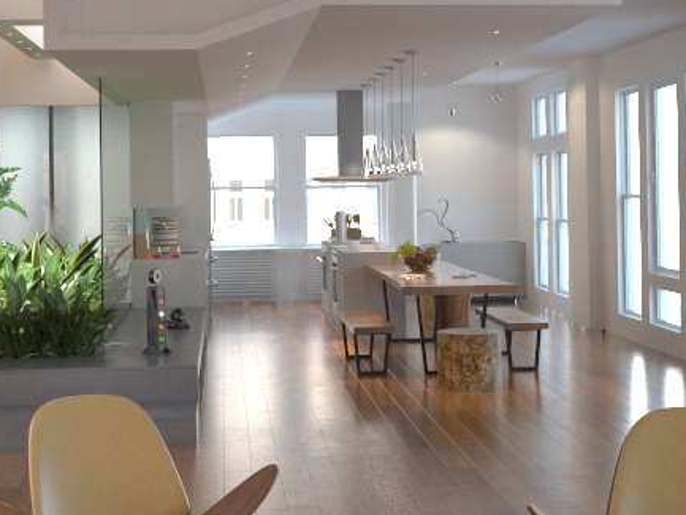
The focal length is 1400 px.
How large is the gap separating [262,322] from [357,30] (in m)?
6.21

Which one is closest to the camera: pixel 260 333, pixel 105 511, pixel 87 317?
pixel 105 511

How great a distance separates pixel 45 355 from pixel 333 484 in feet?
9.47

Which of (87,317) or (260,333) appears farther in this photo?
(260,333)

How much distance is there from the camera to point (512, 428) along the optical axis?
8426 millimetres

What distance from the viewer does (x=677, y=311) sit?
39.0 ft

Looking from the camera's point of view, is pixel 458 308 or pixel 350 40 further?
pixel 458 308

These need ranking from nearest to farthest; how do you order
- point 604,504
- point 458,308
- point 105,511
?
point 105,511, point 604,504, point 458,308

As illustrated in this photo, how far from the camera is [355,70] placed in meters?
12.9

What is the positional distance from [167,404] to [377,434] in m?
1.31

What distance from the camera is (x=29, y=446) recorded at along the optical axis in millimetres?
4757

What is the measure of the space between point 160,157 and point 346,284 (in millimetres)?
2115

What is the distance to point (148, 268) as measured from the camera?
1298 centimetres

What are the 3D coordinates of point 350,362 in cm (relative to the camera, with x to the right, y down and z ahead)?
(7, 86, 1173)

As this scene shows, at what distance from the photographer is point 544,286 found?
55.0ft

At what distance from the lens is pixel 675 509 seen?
4343 millimetres

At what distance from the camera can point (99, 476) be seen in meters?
4.85

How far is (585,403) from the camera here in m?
9.34

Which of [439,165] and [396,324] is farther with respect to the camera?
[439,165]

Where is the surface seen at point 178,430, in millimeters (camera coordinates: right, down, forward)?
(-941, 983, 8145)

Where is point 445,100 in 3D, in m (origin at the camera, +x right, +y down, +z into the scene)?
(1.31, -1.99, 17.72)

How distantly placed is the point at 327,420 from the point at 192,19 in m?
2.61

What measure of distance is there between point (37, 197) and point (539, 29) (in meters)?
5.87
